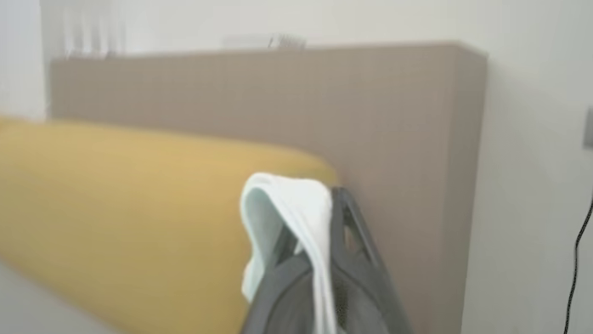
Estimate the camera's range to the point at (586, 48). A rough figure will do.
about 797 millimeters
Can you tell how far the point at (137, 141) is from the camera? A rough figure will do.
about 924 millimeters
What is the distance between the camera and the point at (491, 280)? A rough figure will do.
about 953 millimeters
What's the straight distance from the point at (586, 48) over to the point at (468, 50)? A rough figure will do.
about 255 millimeters
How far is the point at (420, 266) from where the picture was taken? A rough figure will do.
about 801 millimeters
